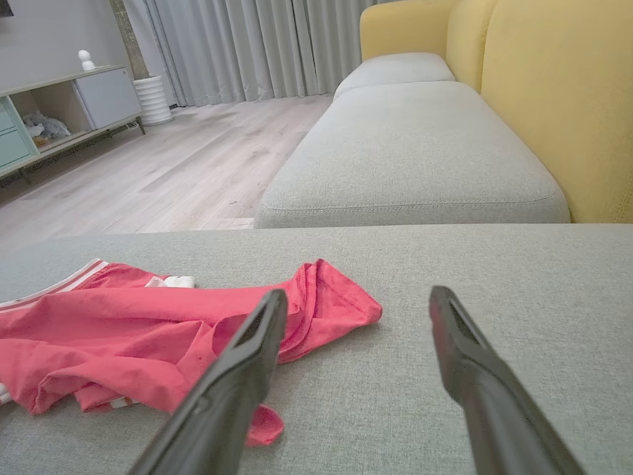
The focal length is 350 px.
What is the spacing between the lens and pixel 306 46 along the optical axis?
343.4cm

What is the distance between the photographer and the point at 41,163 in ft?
8.631

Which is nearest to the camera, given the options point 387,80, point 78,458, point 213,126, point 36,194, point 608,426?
point 608,426

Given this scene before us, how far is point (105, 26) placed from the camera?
3.030 meters

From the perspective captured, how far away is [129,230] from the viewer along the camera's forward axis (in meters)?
1.459

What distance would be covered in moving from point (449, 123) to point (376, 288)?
2.198 ft

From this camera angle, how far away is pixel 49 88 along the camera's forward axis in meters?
2.430

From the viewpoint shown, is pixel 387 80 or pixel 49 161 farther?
pixel 49 161

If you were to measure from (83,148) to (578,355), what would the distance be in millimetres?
3357

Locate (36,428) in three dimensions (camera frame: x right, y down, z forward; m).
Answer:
(-0.203, 0.138, 0.256)

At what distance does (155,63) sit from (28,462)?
4.029m

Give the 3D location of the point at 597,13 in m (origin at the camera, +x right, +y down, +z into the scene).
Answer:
(0.442, -0.357, 0.527)

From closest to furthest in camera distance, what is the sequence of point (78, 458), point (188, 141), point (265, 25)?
point (78, 458) → point (188, 141) → point (265, 25)

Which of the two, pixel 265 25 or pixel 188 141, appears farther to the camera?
pixel 265 25

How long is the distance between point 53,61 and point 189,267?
2.995 metres

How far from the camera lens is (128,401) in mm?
250

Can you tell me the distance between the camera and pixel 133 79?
3141 millimetres

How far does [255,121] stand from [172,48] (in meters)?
1.512

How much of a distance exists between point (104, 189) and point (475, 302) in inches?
82.65

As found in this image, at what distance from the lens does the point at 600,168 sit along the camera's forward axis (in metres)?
0.499

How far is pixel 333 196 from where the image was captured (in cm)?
62.1

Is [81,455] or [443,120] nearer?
[81,455]

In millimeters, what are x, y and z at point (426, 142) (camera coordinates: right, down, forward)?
(226, -195, 723)
